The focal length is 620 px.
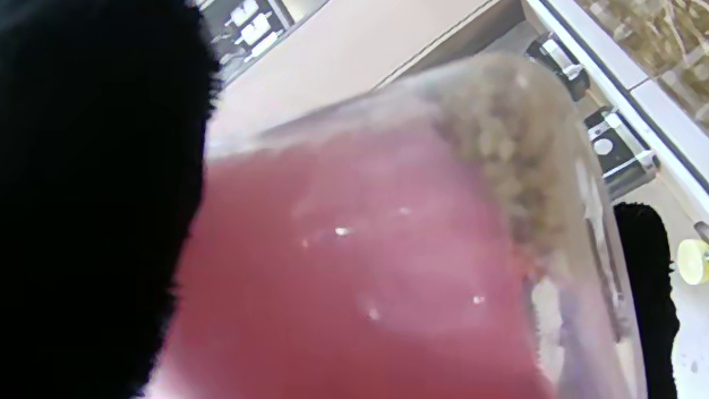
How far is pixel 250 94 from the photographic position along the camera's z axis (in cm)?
93.9

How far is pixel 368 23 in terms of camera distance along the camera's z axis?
884 millimetres

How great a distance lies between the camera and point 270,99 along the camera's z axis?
0.93 m

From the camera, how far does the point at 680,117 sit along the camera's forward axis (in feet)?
2.04

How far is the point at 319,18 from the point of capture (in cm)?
91.3

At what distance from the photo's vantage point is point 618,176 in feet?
2.09

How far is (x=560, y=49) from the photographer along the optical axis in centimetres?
74.7

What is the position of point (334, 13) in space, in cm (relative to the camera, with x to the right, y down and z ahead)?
(-2.3, -25.8, 90.5)

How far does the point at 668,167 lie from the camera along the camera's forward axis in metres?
0.62

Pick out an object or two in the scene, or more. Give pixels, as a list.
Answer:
- cup [403, 315]
